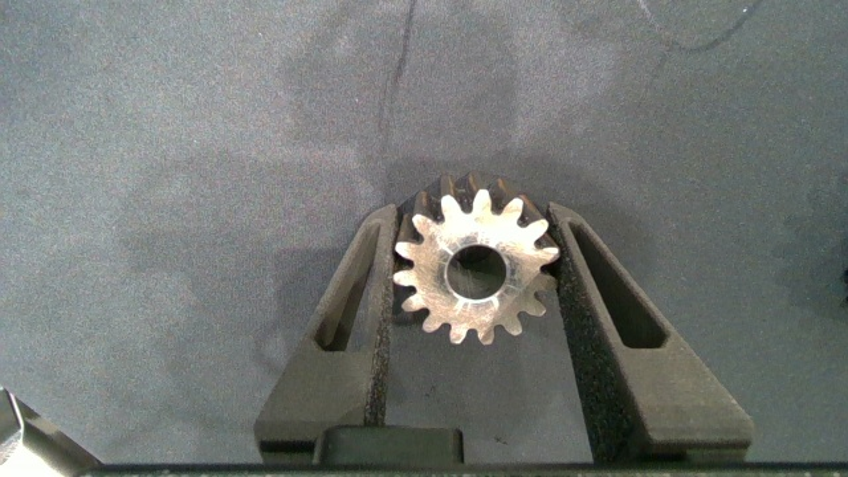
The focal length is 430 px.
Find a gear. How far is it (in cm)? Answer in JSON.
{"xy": [475, 276], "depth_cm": 11.0}
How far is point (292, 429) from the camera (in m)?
0.063
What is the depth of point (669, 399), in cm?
6.6
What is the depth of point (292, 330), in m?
0.138
